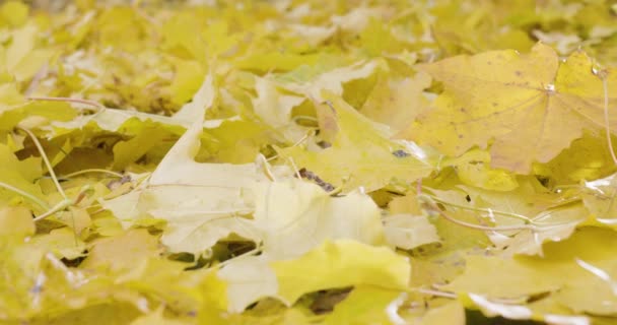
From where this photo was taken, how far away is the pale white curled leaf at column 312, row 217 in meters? 0.47 m
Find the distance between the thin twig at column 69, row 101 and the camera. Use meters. 0.65 m
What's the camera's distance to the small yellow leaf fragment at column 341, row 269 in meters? 0.44 m
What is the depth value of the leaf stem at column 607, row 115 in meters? 0.54 m
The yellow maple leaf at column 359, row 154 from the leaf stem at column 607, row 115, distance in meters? 0.15 m
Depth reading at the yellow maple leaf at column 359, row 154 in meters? 0.56 m
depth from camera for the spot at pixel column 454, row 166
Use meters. 0.57 m
